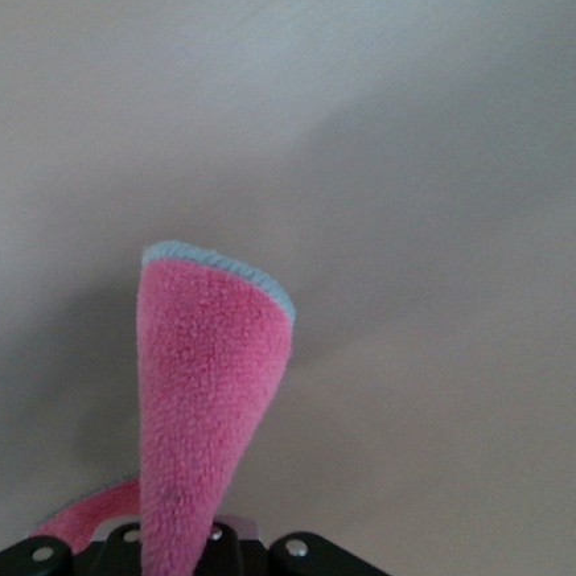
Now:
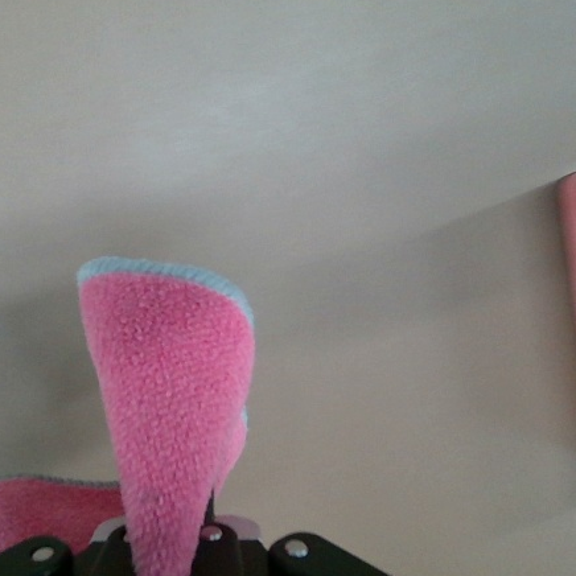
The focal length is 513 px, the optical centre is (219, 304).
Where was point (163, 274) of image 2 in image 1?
moved
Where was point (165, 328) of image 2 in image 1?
moved
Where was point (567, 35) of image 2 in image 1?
out of view
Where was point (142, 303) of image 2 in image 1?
moved
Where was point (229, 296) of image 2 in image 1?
moved
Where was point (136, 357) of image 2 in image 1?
moved
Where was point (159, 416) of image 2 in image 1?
moved
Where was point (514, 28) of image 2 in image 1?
out of view
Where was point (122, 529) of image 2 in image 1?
on the gripper
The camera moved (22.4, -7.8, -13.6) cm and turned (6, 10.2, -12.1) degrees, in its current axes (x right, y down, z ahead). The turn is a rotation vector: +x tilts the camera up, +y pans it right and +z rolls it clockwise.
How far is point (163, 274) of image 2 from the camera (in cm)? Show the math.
In image 1: it moved, so can't triangulate
Depth by eye ≈ 15.5 cm
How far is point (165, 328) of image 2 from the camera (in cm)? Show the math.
In image 1: it moved, so can't triangulate
Depth by eye ≈ 14.2 cm
